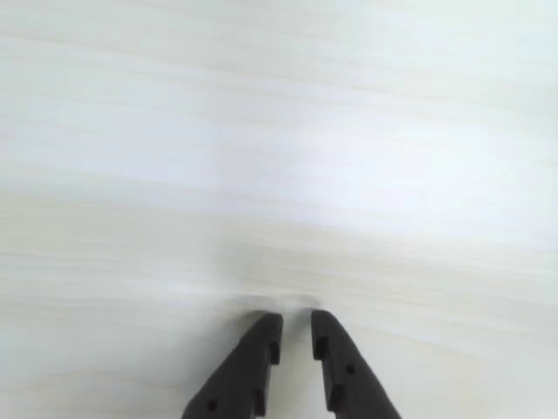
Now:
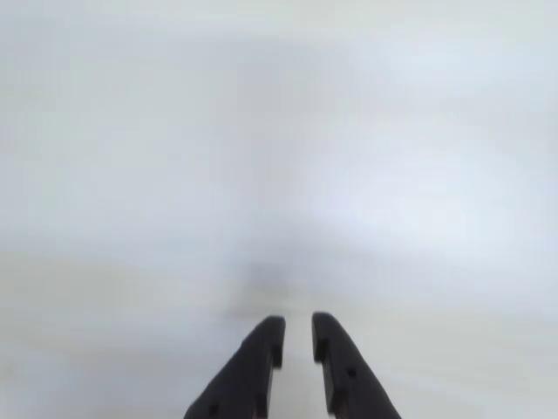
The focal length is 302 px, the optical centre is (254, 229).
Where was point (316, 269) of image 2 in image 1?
[296, 197]
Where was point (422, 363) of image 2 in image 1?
[410, 300]
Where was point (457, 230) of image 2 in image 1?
[458, 152]
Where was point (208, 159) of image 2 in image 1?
[168, 62]
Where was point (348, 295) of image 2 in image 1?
[332, 227]
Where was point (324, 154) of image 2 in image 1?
[310, 60]
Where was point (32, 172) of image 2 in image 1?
out of view
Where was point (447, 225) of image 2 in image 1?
[447, 147]
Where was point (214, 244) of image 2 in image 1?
[178, 168]
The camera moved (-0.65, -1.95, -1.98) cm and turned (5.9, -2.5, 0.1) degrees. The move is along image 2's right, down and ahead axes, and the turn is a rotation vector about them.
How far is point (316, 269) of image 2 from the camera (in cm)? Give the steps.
Match in image 1: (296, 197)
Lens distortion: small
Corrected for the turn = (296, 197) rotated by (-5.9, 2.5, -0.1) degrees = (309, 228)
Parallax in y = 228 - 269 = -41 px
Pixels from centre = 228 - 229 = -1 px
Depth = (focal length · move down - pixels from centre · move ahead) / parallax = (302 · (-1.95) - (-1) · (-1.98)) / (-41) = (-588.9 - 1.98) / (-41) = -590.88 / (-41) = 14.4 cm
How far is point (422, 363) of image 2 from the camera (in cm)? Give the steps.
Match in image 1: (410, 300)
Lens distortion: small
Corrected for the turn = (410, 300) rotated by (-5.9, 2.5, -0.1) degrees = (432, 336)
Parallax in y = 336 - 363 = -27 px
Pixels from centre = 336 - 229 = 107 px
Depth = (focal length · move down - pixels from centre · move ahead) / parallax = (302 · (-1.95) - 107 · (-1.98)) / (-27) = (-588.9 - (-211.86)) / (-27) = -377.04 / (-27) = 14.0 cm
